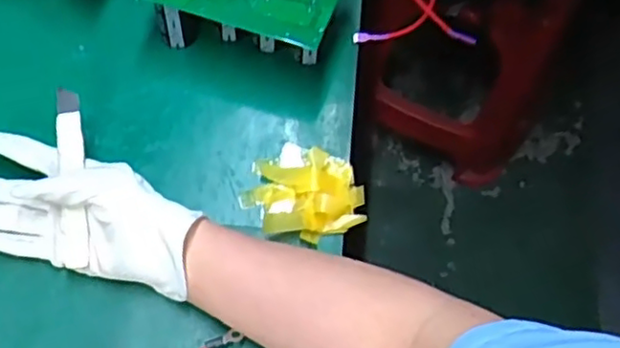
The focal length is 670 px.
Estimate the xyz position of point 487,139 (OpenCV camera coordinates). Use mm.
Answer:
(330, -61, 1304)

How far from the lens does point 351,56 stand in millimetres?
600

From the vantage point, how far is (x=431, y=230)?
1.297 m

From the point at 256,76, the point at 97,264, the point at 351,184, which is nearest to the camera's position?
the point at 97,264

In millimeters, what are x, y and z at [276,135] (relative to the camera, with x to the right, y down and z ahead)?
(-30, -31, 561)

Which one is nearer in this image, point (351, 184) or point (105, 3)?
point (351, 184)

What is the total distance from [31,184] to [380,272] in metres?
0.260

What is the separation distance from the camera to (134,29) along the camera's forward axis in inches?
23.48

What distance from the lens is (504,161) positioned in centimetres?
137.8

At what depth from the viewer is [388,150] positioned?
136.7 cm

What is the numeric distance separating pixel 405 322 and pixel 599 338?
11.1 centimetres

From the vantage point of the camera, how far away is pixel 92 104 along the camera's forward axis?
1.848 ft

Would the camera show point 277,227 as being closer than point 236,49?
Yes

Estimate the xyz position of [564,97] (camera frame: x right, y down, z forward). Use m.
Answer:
(0.526, -0.155, 1.467)

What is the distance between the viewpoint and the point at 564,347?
32.4 centimetres

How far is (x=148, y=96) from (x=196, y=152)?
0.071 m

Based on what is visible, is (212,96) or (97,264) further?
(212,96)

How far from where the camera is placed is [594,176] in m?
1.366

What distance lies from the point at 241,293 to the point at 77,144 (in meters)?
0.172

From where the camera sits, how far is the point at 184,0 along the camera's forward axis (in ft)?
1.817

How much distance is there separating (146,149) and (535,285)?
3.085ft

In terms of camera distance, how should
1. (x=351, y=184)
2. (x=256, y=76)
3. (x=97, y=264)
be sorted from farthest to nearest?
1. (x=256, y=76)
2. (x=351, y=184)
3. (x=97, y=264)

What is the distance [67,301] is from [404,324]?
0.833 feet
